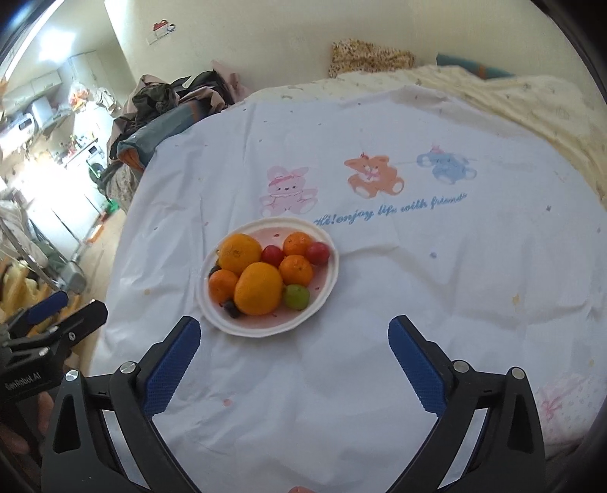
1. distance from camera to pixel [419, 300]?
9.5 inches
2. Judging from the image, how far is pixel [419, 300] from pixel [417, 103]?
27.6 inches
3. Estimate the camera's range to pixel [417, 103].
23.0 inches
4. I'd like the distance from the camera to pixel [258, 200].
17.4 inches
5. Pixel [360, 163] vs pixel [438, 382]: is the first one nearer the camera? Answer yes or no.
no
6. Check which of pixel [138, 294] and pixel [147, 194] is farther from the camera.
pixel [147, 194]
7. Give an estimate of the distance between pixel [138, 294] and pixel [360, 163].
19.0 inches
